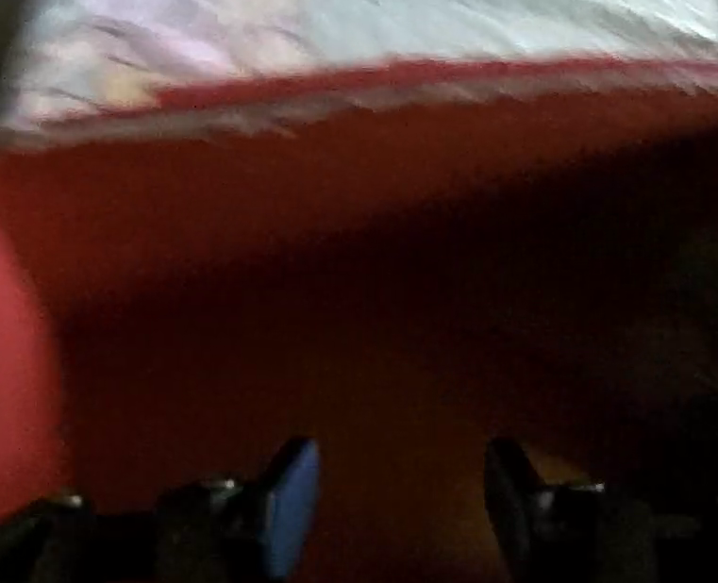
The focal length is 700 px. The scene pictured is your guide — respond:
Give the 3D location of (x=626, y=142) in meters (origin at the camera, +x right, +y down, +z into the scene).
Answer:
(0.080, -0.045, 0.199)

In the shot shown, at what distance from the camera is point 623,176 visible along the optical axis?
8.50 inches

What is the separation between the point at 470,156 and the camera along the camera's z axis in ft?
0.621

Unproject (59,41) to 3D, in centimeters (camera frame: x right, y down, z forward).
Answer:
(-16.2, -13.2, 33.7)

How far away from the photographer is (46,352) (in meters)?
0.213

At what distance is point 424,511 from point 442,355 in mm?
61

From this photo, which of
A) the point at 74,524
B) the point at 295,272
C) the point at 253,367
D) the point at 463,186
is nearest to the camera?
the point at 74,524

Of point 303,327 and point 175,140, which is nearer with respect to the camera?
point 175,140

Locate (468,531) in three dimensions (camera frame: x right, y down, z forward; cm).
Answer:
(3.8, 8.5, 23.8)

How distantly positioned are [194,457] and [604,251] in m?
0.169

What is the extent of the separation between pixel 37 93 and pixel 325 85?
0.744ft

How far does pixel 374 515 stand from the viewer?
0.240m

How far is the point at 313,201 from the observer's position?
0.192 meters

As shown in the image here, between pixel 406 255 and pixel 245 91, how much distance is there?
9.1cm

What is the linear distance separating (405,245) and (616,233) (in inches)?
3.25

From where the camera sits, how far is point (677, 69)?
0.588ft

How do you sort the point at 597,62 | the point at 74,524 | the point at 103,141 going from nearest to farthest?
the point at 74,524 → the point at 103,141 → the point at 597,62

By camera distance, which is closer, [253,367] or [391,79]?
[391,79]

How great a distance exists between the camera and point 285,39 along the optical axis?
0.351 meters

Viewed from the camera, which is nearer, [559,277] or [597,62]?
[597,62]

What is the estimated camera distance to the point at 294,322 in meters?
0.253

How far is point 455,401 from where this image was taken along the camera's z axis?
26.1 centimetres

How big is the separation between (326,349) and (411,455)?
5.0 centimetres
